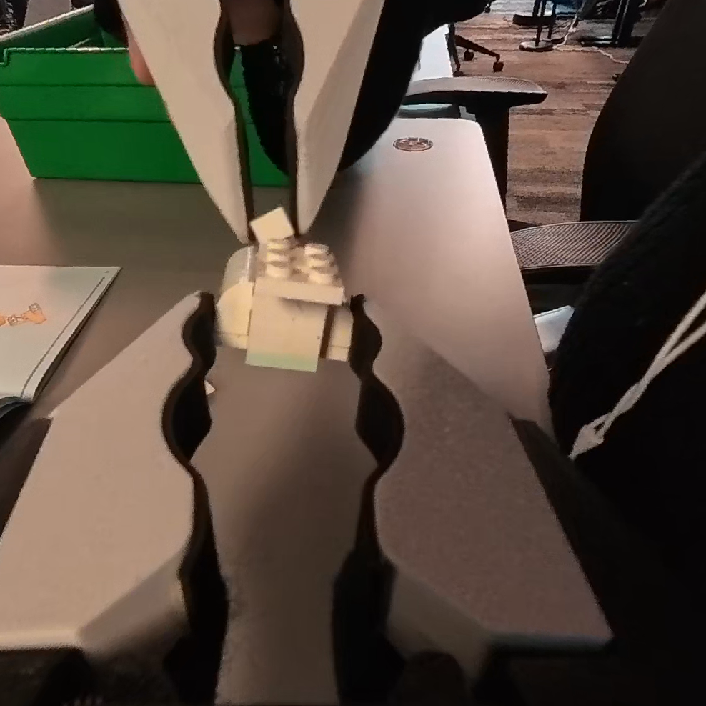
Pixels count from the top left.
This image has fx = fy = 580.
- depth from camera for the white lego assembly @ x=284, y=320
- about 0.124 m
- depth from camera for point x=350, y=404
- about 0.263 m
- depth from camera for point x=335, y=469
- about 0.232 m
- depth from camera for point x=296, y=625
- about 0.180 m
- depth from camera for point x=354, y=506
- about 0.218 m
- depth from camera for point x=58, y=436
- about 0.085 m
